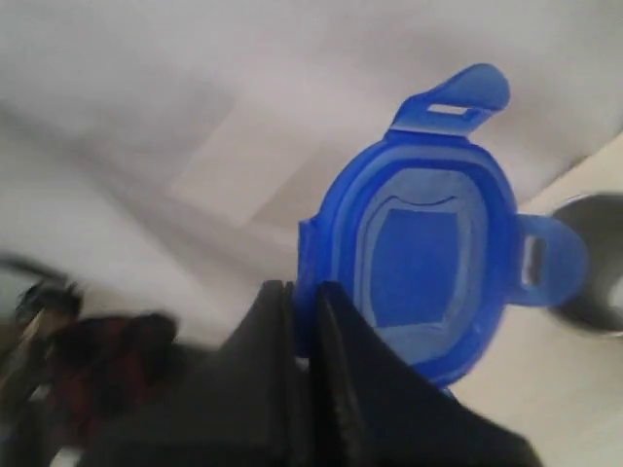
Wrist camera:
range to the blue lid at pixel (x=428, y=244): 16.6 centimetres
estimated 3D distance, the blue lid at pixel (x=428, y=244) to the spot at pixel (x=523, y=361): 29.5 centimetres
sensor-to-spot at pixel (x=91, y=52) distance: 28.1 centimetres
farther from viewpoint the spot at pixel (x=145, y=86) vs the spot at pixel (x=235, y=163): The spot at pixel (x=235, y=163)
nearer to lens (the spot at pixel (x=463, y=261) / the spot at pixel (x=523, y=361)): The spot at pixel (x=463, y=261)
